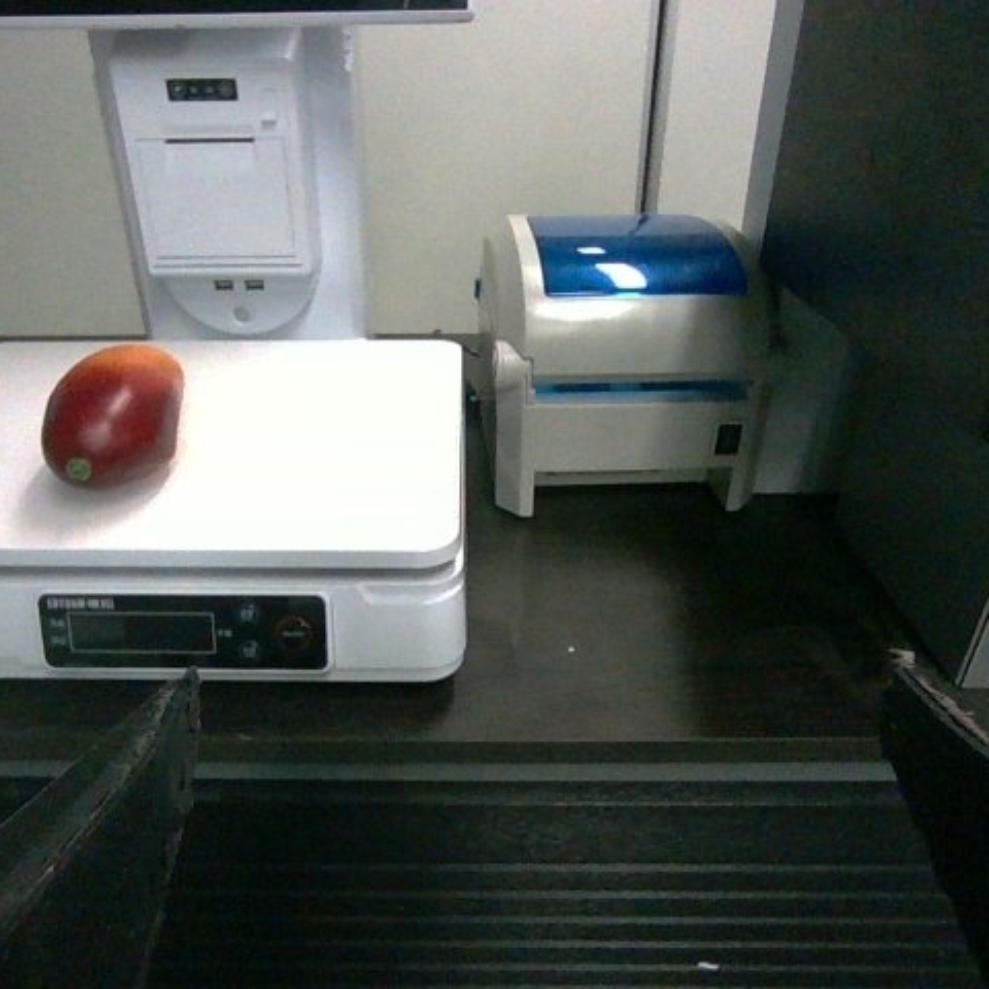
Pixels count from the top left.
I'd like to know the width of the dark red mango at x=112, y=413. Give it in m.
0.062 metres
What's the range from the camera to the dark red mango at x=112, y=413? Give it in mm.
383 millimetres
